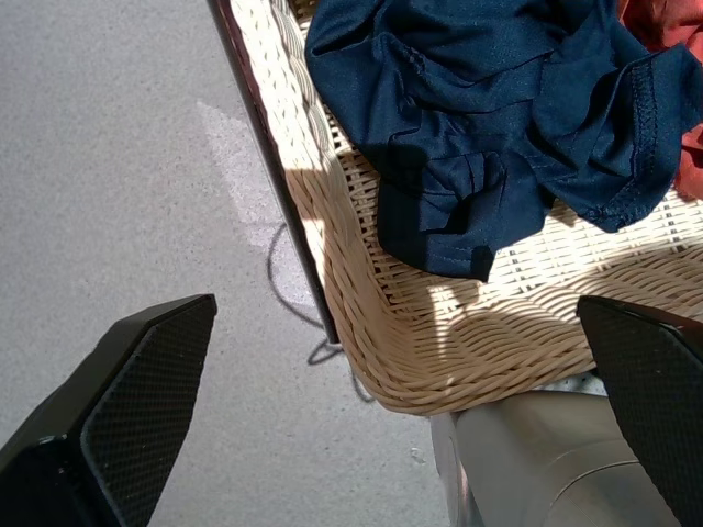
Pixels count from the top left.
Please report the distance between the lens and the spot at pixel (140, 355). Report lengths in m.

0.077 m.

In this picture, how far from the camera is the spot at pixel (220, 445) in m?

0.640 m.

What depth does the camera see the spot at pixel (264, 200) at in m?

0.616 m.

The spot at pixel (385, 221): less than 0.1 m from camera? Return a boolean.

False

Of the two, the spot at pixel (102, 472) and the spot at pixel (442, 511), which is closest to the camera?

The spot at pixel (102, 472).

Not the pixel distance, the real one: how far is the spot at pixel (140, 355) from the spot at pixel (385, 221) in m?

0.193 m.

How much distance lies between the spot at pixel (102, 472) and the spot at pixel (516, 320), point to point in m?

0.229 m.

